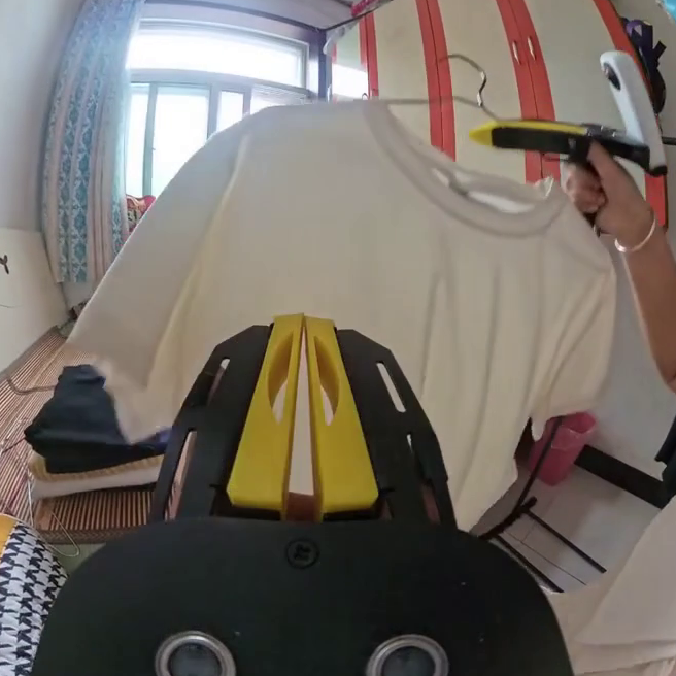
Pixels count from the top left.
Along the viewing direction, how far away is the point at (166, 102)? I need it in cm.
184.9

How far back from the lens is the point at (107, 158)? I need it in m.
1.485

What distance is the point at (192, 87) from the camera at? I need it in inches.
74.5

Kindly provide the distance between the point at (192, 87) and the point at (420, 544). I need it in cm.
333.1

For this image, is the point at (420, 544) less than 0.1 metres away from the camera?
Yes

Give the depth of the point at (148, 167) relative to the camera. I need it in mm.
1981

